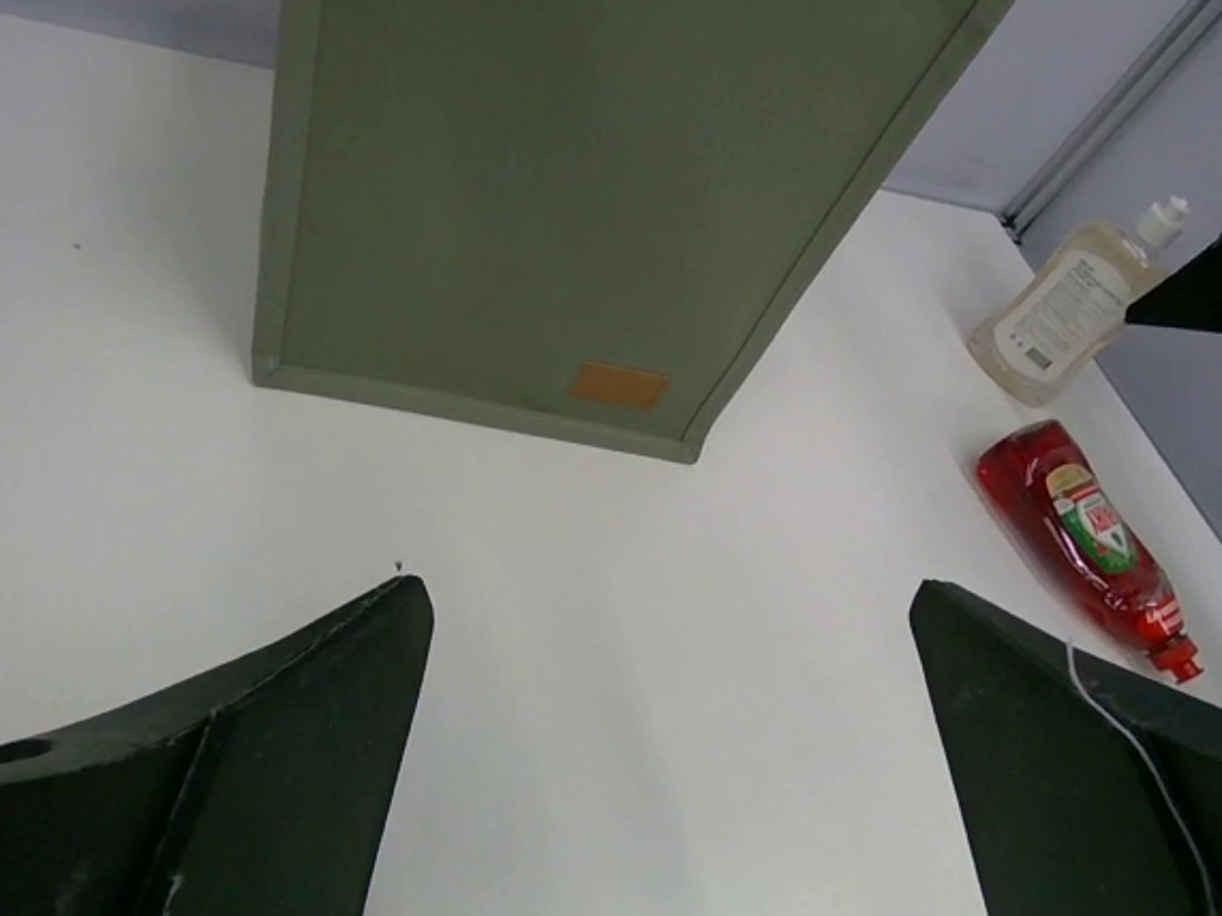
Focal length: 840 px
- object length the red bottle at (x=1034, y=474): 20.9 centimeters
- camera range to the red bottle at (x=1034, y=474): 59.3 centimeters
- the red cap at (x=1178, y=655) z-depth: 56.6 centimeters
